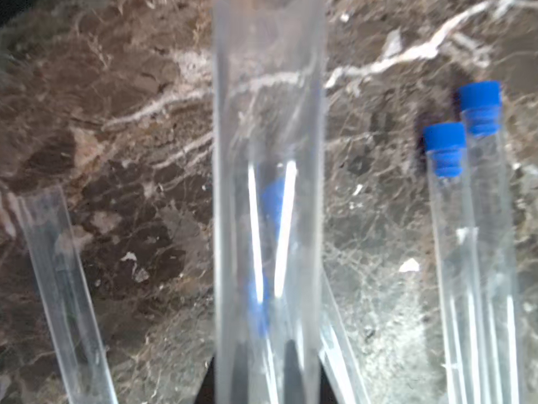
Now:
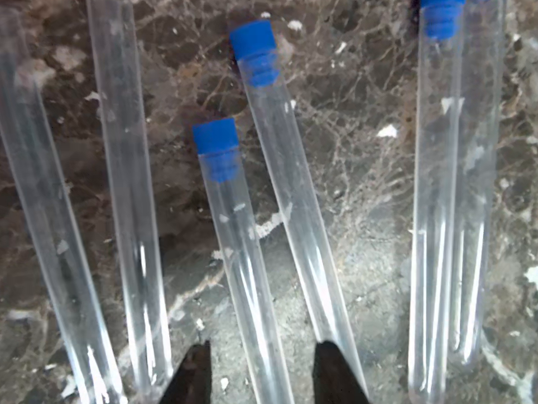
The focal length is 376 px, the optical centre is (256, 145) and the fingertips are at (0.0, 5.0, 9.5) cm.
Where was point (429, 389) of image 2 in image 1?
out of view
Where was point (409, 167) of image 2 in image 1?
[434, 300]
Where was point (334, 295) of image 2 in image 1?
out of view
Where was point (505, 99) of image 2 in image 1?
[516, 224]
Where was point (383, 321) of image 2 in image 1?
out of view
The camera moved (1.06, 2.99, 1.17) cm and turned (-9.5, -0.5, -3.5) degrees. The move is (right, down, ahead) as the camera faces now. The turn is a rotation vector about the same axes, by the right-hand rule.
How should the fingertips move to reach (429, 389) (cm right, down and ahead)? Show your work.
In image 1: out of view, so can't triangulate
Depth ≈ 15.1 cm
Right of the camera ≈ 7.0 cm
Down from the camera ≈ 9.2 cm
From the fingertips = (right, down, depth) - fingertips = (7.0, 9.2, 15.1) - (0.0, 5.0, 9.5) = (7.0, 4.2, 5.6) cm
Is that point where the fingertips would close? no
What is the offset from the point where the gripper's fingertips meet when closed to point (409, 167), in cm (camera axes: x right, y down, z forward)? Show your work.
In image 1: (434, 300)
Lens distortion: small, but non-square pixels can throw off triangulation
Depth ≈ 15.3 cm
Right of the camera = (x - centre x) × depth / focal length = (409 - 256) × 15.3 / 376 = 6.2 cm
Down from the camera = (y - centre y) × depth / focal length = (167 - 145) × 15.3 / 376 = 0.9 cm
From the fingertips = (right, down, depth) - fingertips = (6.2, 0.9, 15.3) - (0.0, 5.0, 9.5) = (6.2, -4.1, 5.8) cm
Is that point where the fingertips would close? no
